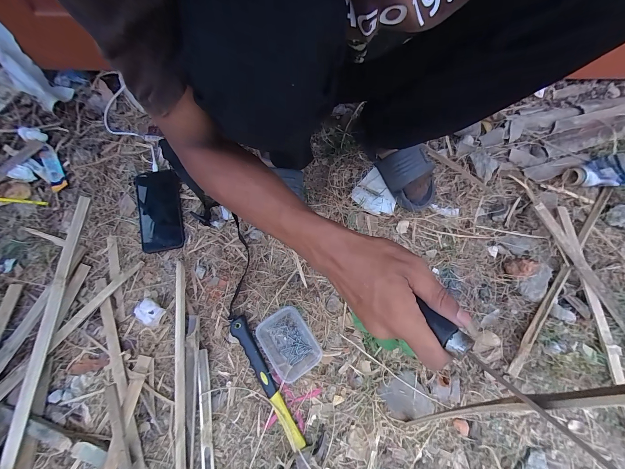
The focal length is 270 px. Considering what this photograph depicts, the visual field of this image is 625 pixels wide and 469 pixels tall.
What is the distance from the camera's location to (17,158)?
1.894ft

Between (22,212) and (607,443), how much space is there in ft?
3.85

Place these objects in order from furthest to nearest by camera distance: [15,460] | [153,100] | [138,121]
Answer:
[138,121]
[15,460]
[153,100]

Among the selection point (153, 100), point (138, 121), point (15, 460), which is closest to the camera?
point (153, 100)

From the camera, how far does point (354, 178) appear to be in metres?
0.61

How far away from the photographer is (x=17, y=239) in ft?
1.78

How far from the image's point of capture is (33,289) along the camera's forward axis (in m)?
0.51

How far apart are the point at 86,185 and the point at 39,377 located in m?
0.36

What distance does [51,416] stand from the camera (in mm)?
448

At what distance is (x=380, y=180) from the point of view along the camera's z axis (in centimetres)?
60.4

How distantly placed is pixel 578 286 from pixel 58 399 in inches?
38.97

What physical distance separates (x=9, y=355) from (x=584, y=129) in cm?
126.0

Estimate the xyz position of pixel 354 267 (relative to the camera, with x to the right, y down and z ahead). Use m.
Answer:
(0.036, 0.029, 0.234)

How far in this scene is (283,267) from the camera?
538mm

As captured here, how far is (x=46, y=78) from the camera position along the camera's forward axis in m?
0.63

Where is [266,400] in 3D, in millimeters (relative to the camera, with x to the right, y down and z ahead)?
(-80, 289, 470)

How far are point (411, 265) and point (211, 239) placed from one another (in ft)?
1.46

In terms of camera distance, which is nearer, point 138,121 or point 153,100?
point 153,100

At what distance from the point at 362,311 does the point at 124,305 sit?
49.8 centimetres

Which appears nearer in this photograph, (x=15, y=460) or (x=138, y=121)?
(x=15, y=460)

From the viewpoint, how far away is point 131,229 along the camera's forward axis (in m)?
0.56

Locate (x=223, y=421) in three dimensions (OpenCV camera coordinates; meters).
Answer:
(-0.147, 0.311, 0.449)
